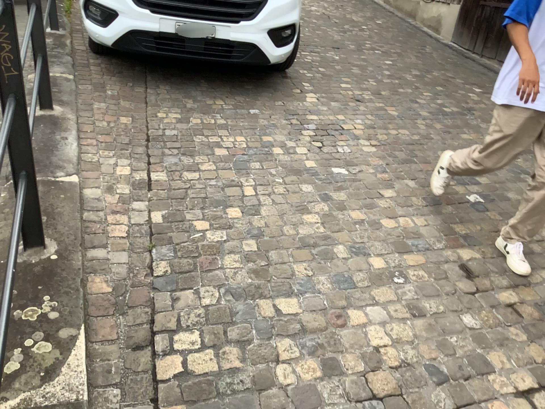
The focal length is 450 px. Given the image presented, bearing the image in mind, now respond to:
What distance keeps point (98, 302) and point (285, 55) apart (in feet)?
9.31

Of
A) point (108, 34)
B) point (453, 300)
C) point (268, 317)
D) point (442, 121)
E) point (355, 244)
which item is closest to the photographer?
point (268, 317)

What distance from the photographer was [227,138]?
10.5 feet

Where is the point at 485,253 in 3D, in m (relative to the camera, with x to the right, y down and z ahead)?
(1.14, 0.25, 2.36)

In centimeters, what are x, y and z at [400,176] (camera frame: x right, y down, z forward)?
(89, -19, 302)

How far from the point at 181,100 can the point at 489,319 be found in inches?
111

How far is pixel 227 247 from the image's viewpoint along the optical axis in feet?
7.12

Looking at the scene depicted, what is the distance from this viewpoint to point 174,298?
1.85m

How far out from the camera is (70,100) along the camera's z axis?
10.9 feet

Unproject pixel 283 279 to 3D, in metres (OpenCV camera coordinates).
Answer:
(0.07, 0.33, 2.02)

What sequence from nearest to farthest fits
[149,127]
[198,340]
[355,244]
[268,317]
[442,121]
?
[198,340] < [268,317] < [355,244] < [149,127] < [442,121]

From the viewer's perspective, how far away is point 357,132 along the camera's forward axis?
3609 millimetres

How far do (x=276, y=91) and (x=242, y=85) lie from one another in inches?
13.0

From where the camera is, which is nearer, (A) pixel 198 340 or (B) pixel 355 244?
(A) pixel 198 340

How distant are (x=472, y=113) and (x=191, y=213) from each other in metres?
3.43

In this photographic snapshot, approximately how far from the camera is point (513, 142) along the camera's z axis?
7.09 ft

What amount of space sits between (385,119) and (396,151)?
2.22 ft

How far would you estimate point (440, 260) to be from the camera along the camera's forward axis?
2.27 meters

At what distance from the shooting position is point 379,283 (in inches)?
81.2

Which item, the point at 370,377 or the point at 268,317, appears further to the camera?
the point at 268,317

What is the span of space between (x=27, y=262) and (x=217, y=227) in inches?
34.3

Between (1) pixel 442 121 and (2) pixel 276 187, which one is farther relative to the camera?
(1) pixel 442 121

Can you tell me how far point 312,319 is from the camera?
1.83 metres
